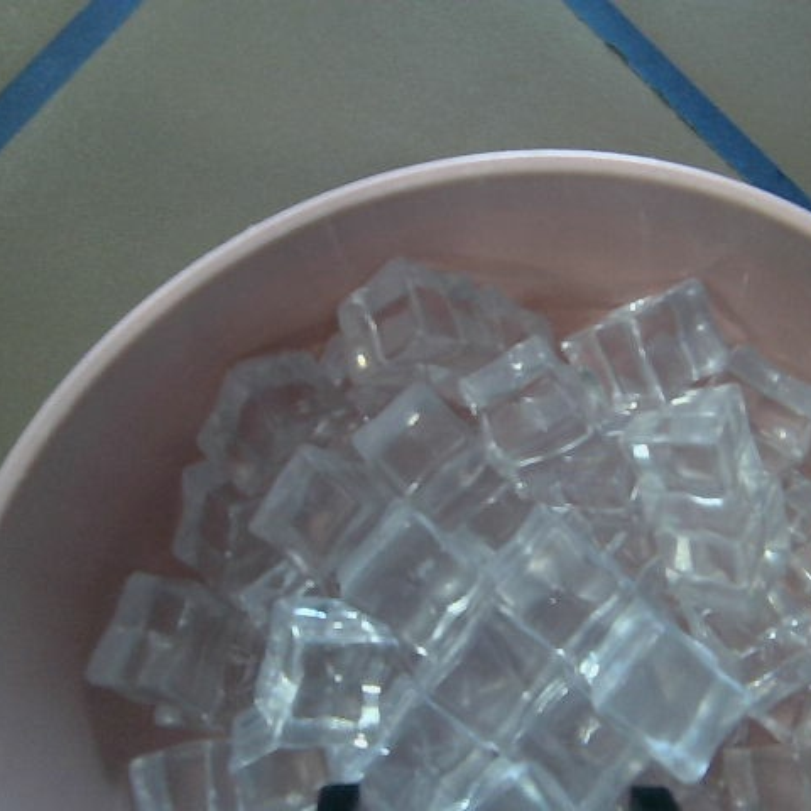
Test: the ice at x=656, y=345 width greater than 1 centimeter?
Yes
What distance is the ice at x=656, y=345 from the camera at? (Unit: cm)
16.2 centimeters
